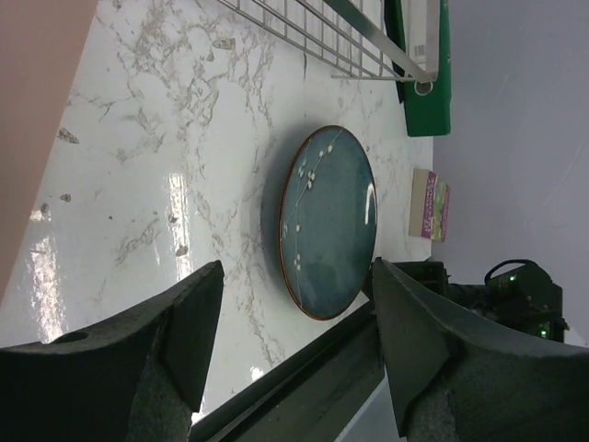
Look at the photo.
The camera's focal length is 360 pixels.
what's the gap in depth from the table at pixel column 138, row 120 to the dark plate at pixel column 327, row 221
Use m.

0.187

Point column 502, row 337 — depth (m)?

0.070

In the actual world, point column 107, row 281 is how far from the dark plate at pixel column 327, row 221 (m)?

0.251

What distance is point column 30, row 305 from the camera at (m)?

0.187

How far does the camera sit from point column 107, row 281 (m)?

0.220

